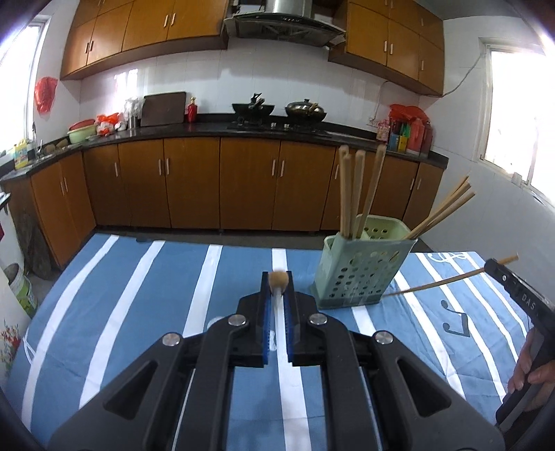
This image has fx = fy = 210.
What's the distance from my viewpoint to the tabletop at (146, 288) in centimetres? Tell me briefly.
=> About 30.3 cm from the camera.
How far from the camera would you say the pale green perforated utensil holder at (361, 274) is in centimetres? Answer in a sentence.
=> That's 29.0 cm.
Give me the depth of pixel (245, 352). Answer in centimetres. Tell me briefly.
=> Roughly 6.1 cm.
Pixel (300, 50) is less than 60 cm from camera, true?
=> no
Which one is closer to the lens, pixel (315, 379) or pixel (383, 357), in this image? Answer in a sentence.
=> That's pixel (383, 357).
What's the as-the-crow-flies distance from the pale green perforated utensil holder at (361, 274) to pixel (300, 50) in centimetres? Tell me briefly.
=> About 192.8 cm.
